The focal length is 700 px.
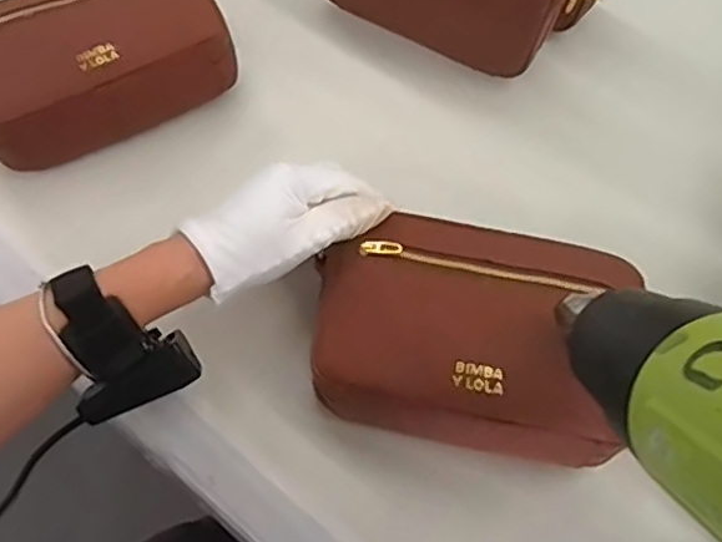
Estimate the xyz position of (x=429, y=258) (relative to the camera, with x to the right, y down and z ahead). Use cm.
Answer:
(4.1, -0.8, 42.2)

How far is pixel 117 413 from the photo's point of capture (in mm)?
415

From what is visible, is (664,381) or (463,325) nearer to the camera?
(664,381)

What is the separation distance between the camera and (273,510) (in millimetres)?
435

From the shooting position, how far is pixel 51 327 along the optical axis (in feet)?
1.215

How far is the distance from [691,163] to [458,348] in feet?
0.831

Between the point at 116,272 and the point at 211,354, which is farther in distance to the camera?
the point at 211,354

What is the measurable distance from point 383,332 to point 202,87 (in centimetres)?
24.4

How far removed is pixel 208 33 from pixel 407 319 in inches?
9.95

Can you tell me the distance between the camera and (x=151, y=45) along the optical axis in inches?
18.69

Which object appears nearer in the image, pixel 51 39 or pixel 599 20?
pixel 51 39

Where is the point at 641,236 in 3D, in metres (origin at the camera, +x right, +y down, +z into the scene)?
(0.196, -0.025, 0.498)

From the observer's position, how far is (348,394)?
1.335 feet

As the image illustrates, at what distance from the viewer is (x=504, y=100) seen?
0.548 metres

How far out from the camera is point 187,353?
43.4 centimetres

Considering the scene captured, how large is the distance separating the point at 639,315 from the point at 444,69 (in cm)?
32.1

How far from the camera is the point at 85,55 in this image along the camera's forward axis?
0.467m

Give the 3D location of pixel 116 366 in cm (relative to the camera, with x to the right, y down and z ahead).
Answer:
(-14.2, 5.5, 40.7)

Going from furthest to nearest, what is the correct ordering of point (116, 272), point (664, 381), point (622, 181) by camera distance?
1. point (622, 181)
2. point (116, 272)
3. point (664, 381)

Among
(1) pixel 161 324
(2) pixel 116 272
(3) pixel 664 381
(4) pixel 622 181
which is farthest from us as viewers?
(4) pixel 622 181

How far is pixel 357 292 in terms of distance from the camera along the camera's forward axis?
1.380 feet

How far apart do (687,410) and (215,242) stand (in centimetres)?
25.8

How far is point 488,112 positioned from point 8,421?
39.4 centimetres
